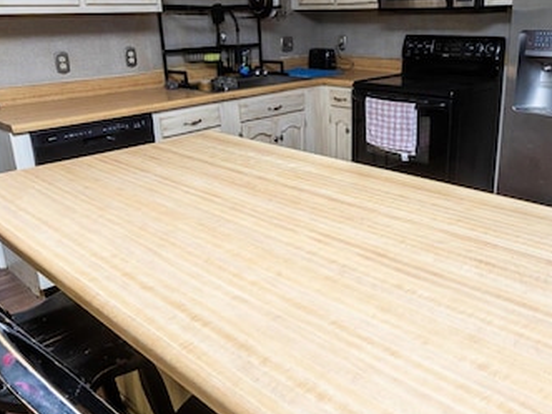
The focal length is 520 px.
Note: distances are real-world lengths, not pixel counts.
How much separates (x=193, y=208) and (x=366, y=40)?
10.2 feet

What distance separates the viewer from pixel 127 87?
136 inches

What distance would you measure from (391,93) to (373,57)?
1.00 meters

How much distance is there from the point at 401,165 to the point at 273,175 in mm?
1812

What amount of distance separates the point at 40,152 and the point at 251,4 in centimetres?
195

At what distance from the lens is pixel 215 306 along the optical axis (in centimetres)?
91

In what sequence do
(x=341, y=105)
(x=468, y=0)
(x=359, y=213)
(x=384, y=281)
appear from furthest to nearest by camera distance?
(x=341, y=105)
(x=468, y=0)
(x=359, y=213)
(x=384, y=281)

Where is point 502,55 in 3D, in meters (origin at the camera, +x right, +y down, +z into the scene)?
(1.46, -0.97, 3.18)

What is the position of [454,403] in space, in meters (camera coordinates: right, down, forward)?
(0.22, 0.24, 0.64)

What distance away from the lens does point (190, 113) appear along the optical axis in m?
3.03

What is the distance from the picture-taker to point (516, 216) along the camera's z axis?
120 centimetres

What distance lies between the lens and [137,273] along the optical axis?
3.44 feet

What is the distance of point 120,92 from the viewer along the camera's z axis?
3.35m

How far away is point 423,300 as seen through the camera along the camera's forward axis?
877mm

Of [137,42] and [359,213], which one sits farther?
[137,42]

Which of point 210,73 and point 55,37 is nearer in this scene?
point 55,37

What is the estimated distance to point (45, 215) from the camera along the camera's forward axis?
4.56 feet

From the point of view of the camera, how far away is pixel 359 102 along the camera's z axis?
334cm

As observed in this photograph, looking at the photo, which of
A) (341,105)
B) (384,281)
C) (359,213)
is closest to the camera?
(384,281)

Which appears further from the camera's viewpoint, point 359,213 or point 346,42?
point 346,42

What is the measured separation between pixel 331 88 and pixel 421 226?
8.57ft

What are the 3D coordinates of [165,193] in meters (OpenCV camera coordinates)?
(-0.30, -0.04, 1.49)

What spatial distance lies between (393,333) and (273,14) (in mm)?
3379
